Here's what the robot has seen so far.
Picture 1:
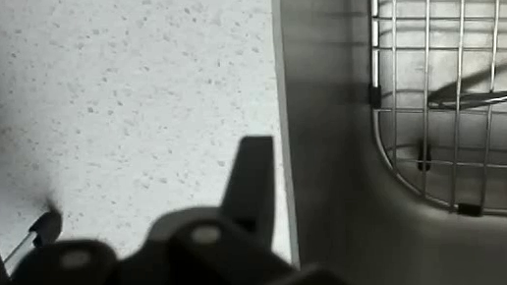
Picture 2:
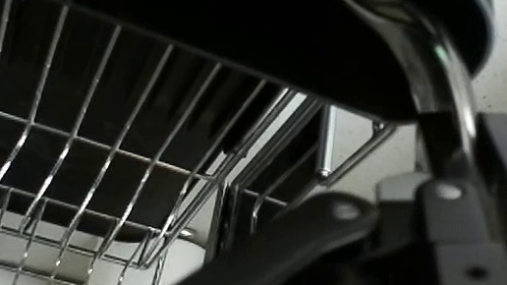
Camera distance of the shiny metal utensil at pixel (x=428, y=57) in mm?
Approx. 162mm
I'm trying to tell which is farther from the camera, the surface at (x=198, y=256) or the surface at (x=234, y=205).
The surface at (x=198, y=256)
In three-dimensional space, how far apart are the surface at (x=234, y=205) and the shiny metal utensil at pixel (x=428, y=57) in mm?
Approx. 304mm
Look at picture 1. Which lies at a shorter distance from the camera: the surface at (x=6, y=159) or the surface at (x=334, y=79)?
The surface at (x=334, y=79)
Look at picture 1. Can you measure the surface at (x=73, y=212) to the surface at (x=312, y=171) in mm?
Approx. 185mm
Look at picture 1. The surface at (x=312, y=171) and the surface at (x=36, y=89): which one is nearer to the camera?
The surface at (x=312, y=171)
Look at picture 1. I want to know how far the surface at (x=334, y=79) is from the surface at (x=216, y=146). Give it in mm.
Approx. 81mm
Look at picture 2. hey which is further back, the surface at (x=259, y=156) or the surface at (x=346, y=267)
The surface at (x=259, y=156)
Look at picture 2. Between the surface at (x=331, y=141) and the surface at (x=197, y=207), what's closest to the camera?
The surface at (x=331, y=141)
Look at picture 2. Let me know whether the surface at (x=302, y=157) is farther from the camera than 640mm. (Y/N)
N
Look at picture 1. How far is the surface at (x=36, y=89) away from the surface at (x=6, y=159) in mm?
Approx. 59mm
